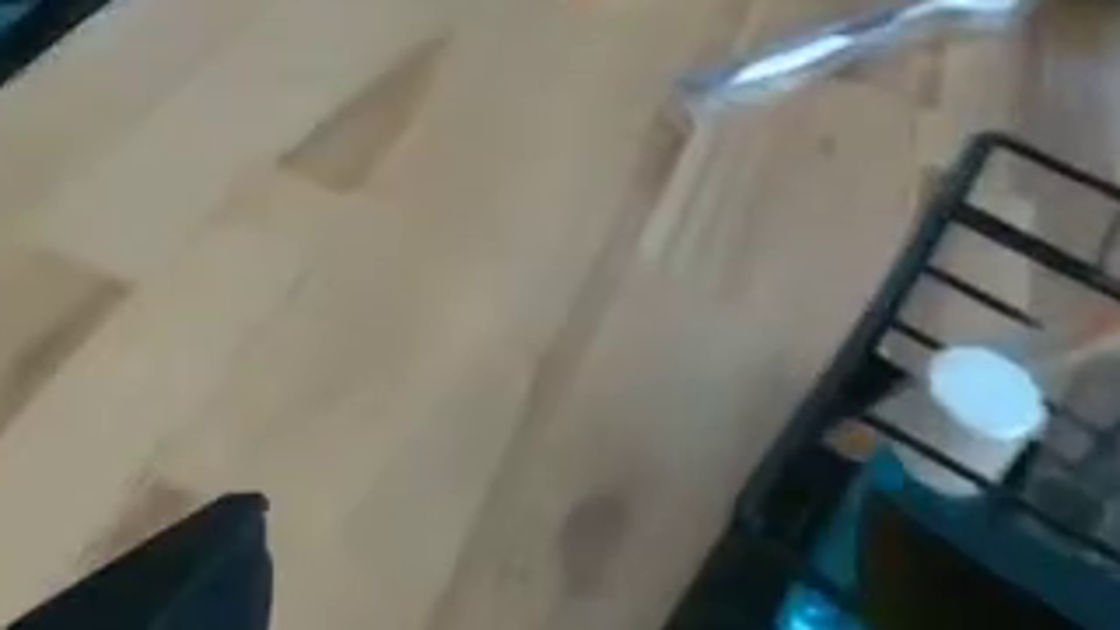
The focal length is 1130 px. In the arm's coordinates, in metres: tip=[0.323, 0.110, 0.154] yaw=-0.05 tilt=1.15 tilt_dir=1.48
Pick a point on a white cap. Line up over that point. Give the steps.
White cap: pixel (971, 407)
Going straight down, the gripper lands: below the picture
Offset right in the picture ≈ 0.089 m
Offset up in the picture ≈ 0.078 m
Picture right, in the arm's axes = (cos(yaw), sin(yaw)) = (cos(-0.05), sin(-0.05)) = (0.999, -0.050)
Picture up, in the arm's axes = (-sin(yaw), cos(yaw)) = (0.050, 0.999)
Move = offset right × picture right + offset up × picture up = 0.089 × (0.999, -0.050) + 0.078 × (0.050, 0.999) = (0.093, 0.073) m
Target = tip + move = (0.323, 0.110) + (0.093, 0.073) = (0.416, 0.183) m
Distance to move = √(0.093² + 0.073²) = 0.118 m
Already lined up (within 0.02 m)? 0.118 ≥ 0.02, so no
